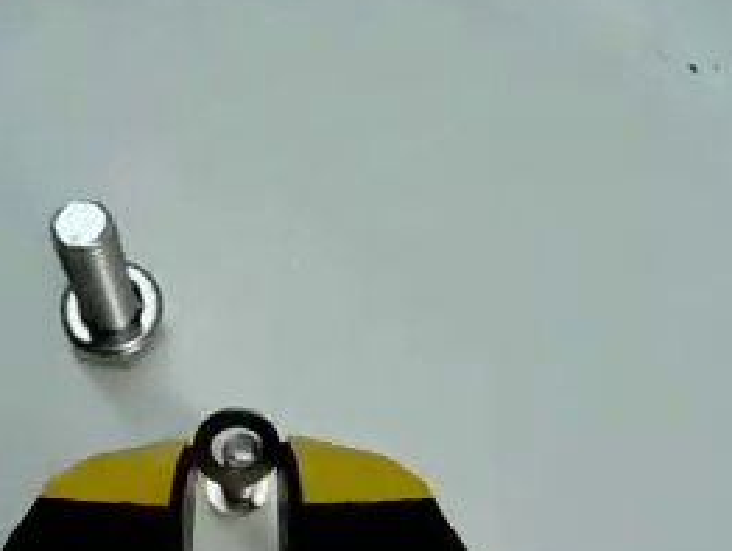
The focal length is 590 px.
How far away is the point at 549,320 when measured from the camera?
23.9 centimetres

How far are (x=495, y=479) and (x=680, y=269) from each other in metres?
0.148

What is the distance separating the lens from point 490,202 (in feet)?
0.877

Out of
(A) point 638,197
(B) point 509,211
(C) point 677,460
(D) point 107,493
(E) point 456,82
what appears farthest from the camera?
(E) point 456,82

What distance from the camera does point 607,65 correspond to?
35.2 cm

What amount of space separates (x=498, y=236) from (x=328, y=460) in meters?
0.173

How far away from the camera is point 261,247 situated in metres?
0.232

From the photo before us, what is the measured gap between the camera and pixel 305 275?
9.03 inches

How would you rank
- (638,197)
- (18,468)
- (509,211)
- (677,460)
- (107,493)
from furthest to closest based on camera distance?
(638,197) > (509,211) > (677,460) > (18,468) > (107,493)

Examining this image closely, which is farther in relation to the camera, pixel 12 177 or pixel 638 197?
pixel 638 197

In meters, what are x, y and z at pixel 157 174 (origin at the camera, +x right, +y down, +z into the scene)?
(-0.089, -0.043, 0.241)

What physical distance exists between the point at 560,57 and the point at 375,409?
0.843 ft

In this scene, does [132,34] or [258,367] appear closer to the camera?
[258,367]

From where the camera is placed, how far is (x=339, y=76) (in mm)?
295

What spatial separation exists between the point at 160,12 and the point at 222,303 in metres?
0.196

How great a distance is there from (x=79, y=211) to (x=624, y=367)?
8.50 inches

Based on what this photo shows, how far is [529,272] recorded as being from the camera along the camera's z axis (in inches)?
9.84

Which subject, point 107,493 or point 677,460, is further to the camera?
point 677,460

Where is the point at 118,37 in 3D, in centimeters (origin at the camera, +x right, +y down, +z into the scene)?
(-13.4, -13.2, 28.7)

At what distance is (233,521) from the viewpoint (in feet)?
0.576

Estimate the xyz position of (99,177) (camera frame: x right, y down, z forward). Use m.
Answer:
(-0.115, -0.041, 0.234)

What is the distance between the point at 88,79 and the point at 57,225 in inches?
6.29

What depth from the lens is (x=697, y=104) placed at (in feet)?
1.154
